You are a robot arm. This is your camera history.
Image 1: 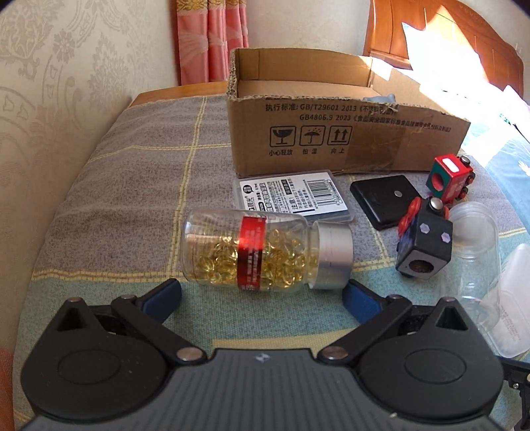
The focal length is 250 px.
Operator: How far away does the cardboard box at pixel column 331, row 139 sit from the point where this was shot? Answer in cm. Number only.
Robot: 19.0
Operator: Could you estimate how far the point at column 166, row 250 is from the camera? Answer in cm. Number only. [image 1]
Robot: 16.9
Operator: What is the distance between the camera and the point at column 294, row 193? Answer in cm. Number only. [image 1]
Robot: 19.2
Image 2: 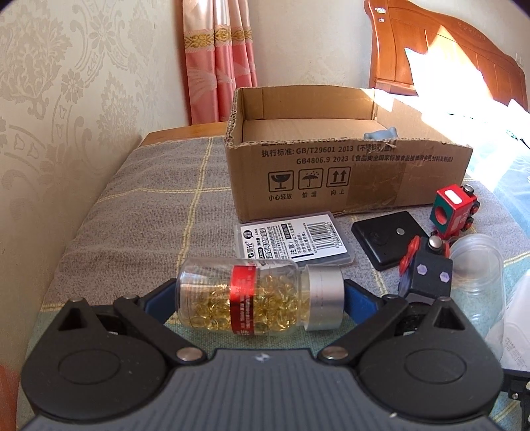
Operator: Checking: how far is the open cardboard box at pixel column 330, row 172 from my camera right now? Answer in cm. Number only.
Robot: 19.1
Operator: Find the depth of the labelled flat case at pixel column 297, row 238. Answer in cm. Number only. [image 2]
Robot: 19.3
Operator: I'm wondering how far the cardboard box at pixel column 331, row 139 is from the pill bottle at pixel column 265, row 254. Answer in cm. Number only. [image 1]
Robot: 12.0
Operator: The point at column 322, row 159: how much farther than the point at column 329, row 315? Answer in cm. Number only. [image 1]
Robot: 6.6
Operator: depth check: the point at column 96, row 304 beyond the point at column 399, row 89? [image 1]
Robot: Nope
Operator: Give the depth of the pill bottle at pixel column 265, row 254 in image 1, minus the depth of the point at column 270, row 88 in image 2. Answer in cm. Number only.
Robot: -23.3
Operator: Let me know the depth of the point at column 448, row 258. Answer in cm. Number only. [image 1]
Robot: 11.2
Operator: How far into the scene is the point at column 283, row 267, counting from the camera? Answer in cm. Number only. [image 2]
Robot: 13.1
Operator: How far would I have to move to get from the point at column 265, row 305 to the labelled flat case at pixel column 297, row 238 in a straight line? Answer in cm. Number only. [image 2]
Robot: 8.5
